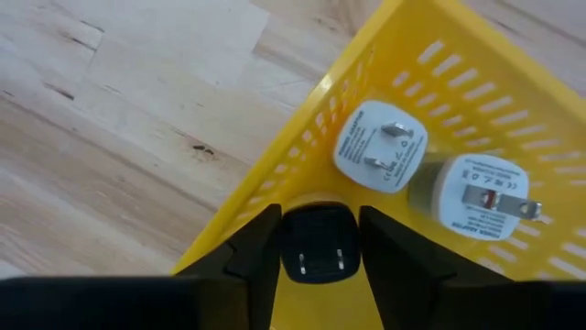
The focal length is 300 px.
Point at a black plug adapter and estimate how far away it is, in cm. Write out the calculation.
Pixel: (317, 249)
Opposite edges: (315, 204), (324, 284)
Span in the image = sqrt((324 - 315)**2 + (284 - 204)**2) = 81 px
Actual span ~ 2.6 cm
Depth = focal length * actual span / span in the image = 300 * 2.6 / 81 = 9.6 cm
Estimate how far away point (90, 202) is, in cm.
15.2
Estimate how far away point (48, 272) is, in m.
0.156
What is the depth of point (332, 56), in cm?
14.1
